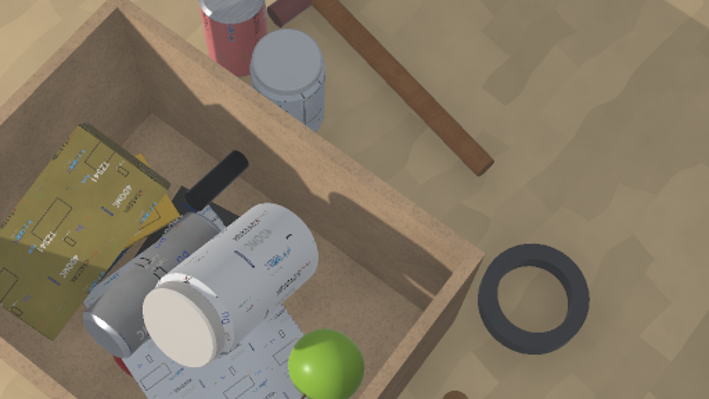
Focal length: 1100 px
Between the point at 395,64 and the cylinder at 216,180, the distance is 0.270 meters.
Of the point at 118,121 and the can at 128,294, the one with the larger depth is the point at 118,121.
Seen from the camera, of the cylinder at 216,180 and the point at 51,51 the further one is the point at 51,51.
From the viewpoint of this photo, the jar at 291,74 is 1.060 meters away.
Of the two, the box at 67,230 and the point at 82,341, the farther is the point at 82,341.
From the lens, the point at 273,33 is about 1.075 meters away.
